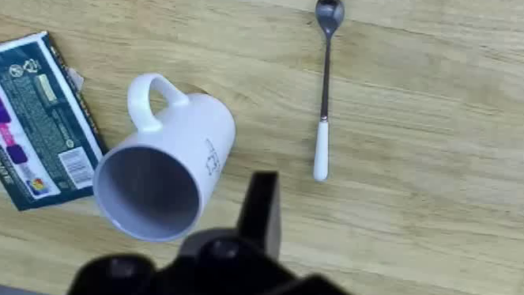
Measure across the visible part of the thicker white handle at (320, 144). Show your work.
True span ≈ 5.8 cm
Edge pixels: (320, 180), (321, 121)
Span in pixels = √((321 − 320)² + (180 − 121)²) = 59 px
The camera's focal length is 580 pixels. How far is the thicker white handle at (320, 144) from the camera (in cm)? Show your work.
Depth = focal length × true span / span in pixels = 580 × 5.8 / 59 = 57.0 cm
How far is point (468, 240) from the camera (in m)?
0.57
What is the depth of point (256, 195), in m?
0.14
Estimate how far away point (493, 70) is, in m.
0.50
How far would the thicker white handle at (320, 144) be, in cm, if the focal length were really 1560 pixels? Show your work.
Depth = focal length × true span / span in pixels = 1560 × 5.8 / 59 = 153.4 cm
